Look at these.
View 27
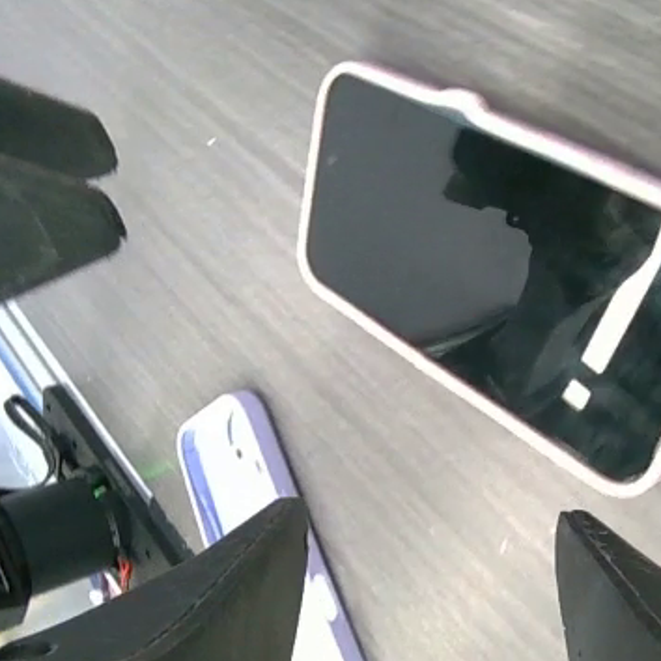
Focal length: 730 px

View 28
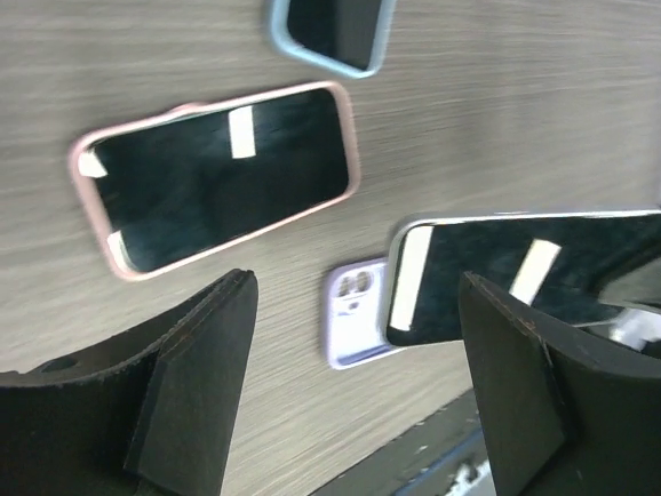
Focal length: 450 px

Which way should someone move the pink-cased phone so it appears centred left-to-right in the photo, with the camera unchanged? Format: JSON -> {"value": "right"}
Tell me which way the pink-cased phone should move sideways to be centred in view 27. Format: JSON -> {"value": "left"}
